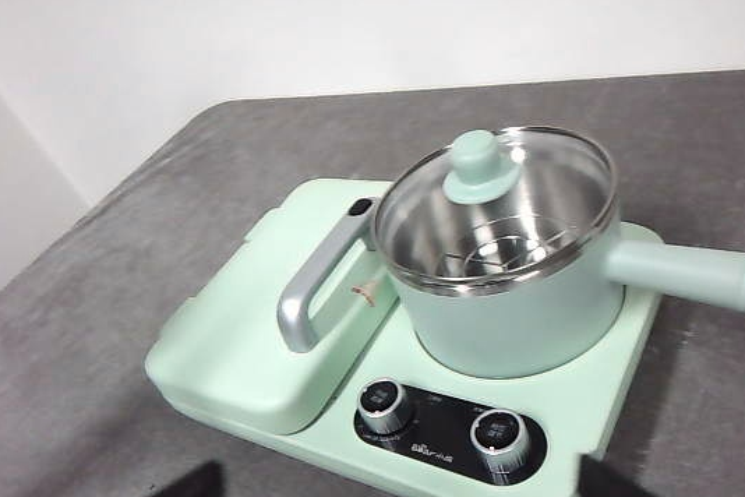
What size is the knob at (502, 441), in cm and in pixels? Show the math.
Physical size ≈ 3.7 cm
Opposite edges: (487, 411), (516, 468)
Apparent size = √((516 − 487)² + (468 − 411)²) = 64 px
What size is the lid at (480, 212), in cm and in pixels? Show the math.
Physical size ≈ 15.3 cm
Opposite edges: (380, 251), (612, 163)
Apparent size = √((612 − 380)² + (251 − 163)²) = 248 px
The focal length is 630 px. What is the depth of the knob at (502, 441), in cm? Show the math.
Distance = focal length × physical size ÷ apparent size = 630 × 3.7 ÷ 64 = 36.4 cm
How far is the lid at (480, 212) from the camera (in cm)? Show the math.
Distance = focal length × physical size ÷ apparent size = 630 × 15.3 ÷ 248 = 38.9 cm
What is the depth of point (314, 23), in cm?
87.2
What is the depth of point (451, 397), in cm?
41.9
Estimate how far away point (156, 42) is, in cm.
102.7
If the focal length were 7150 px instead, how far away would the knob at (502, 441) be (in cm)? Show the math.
Distance = focal length × physical size ÷ apparent size = 7150 × 3.7 ÷ 64 = 413.4 cm
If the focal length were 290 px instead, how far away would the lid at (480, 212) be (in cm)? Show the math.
Distance = focal length × physical size ÷ apparent size = 290 × 15.3 ÷ 248 = 17.9 cm
